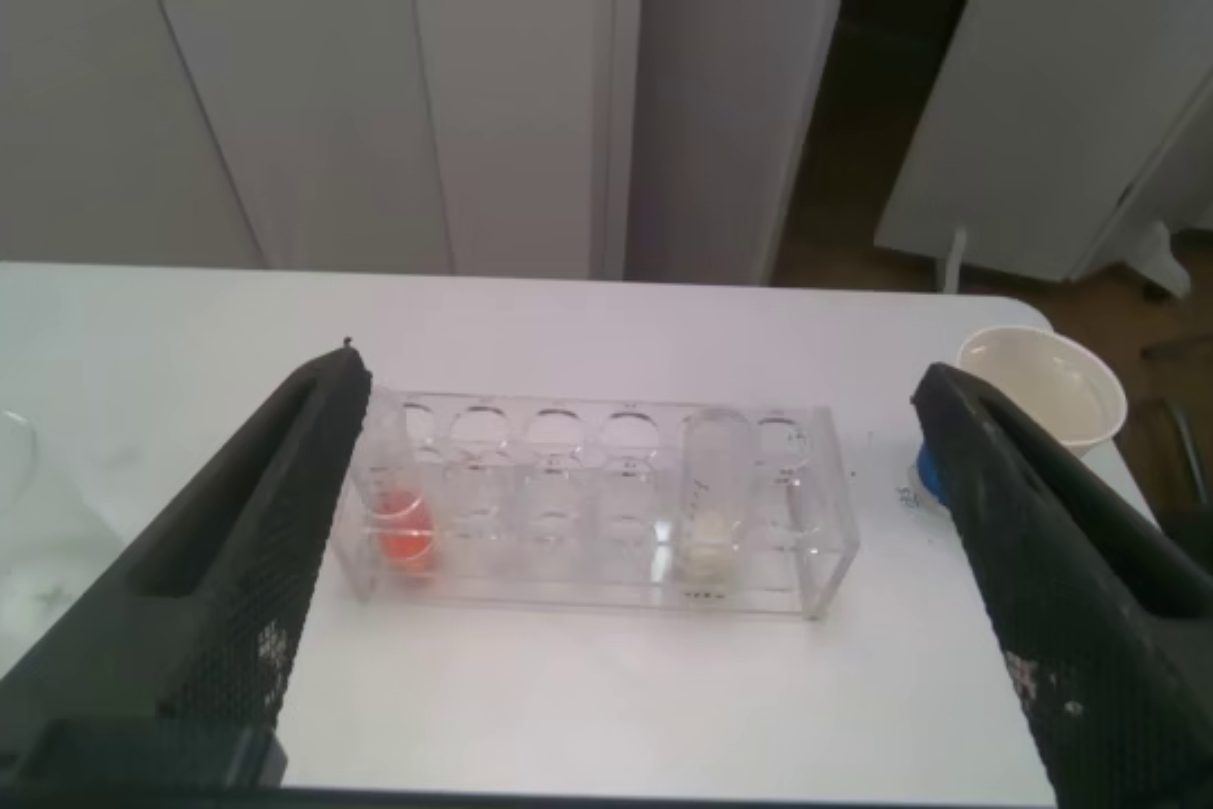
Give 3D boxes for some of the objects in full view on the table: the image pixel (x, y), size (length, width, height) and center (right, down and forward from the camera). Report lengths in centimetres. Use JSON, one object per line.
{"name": "clear acrylic tube rack", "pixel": [493, 500], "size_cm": [23.3, 7.6, 11.3], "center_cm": [-0.6, 3.7, 34.4]}

